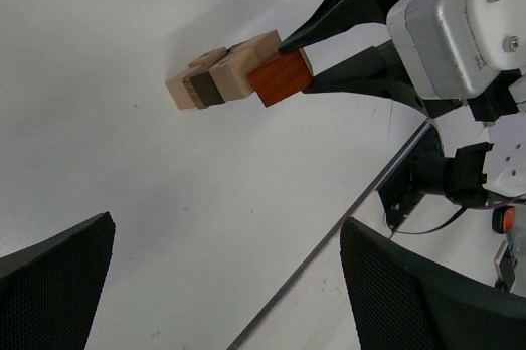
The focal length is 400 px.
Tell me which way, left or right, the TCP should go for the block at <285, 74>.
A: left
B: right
B

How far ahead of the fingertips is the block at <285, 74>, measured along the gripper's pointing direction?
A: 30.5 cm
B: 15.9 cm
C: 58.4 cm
B

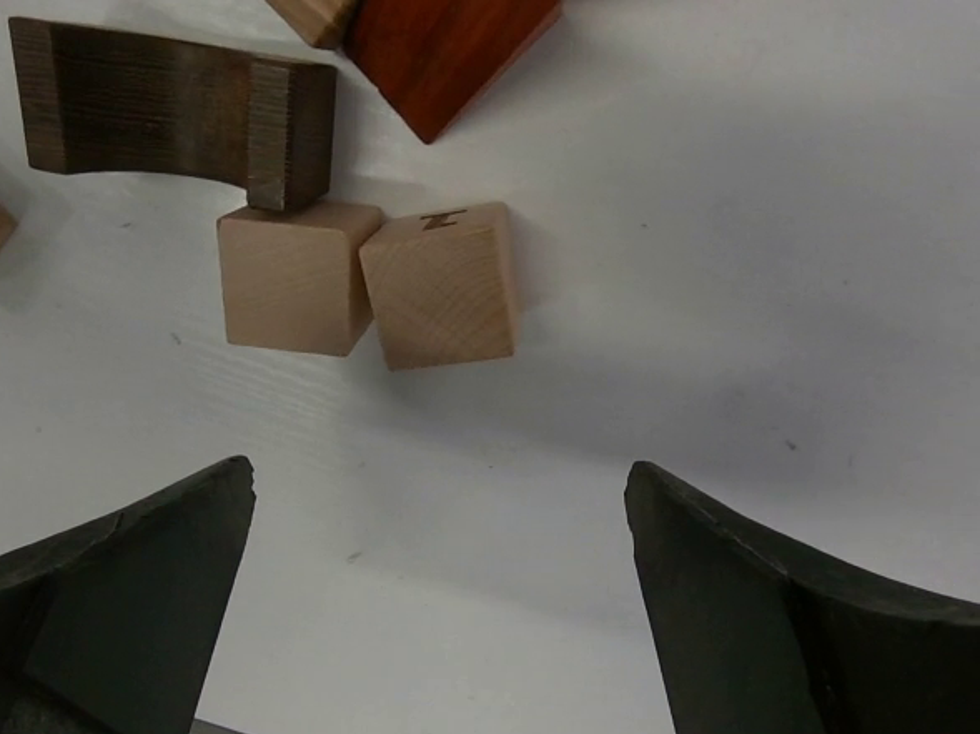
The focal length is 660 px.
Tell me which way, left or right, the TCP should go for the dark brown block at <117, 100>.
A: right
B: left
B

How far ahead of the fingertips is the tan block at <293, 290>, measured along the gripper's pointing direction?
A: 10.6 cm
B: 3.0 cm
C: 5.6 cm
B

